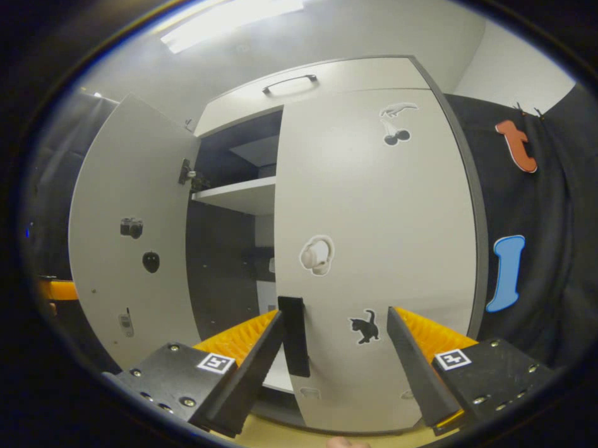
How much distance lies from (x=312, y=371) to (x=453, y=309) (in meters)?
0.227

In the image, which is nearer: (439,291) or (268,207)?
(439,291)

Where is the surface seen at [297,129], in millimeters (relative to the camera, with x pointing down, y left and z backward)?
(-169, 7, -289)

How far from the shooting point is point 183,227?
39.0 cm

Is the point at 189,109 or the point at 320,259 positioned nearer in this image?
the point at 320,259

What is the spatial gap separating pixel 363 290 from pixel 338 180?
0.161 m

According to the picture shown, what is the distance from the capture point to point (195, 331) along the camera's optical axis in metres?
0.367

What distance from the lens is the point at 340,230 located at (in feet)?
0.801

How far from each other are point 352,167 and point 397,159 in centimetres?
6.1

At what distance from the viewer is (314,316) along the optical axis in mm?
245

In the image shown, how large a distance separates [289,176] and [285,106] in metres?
0.163

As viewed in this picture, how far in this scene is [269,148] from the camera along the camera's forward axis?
493 millimetres

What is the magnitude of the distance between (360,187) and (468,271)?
0.180m

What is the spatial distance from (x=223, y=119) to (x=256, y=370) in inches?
18.69

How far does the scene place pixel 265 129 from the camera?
1.278 feet

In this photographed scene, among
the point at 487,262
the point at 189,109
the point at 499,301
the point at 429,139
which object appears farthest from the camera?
the point at 189,109

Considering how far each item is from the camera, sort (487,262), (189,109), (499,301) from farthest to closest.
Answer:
(189,109)
(499,301)
(487,262)

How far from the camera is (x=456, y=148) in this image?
19.0cm

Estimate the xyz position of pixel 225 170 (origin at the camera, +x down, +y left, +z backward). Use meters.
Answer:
(-0.160, 0.201, -0.501)

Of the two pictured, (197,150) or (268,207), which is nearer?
(197,150)

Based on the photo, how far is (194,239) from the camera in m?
0.419

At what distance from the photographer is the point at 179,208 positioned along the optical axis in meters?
0.380

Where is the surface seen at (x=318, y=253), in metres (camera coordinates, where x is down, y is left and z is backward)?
(0.042, -0.024, -0.252)
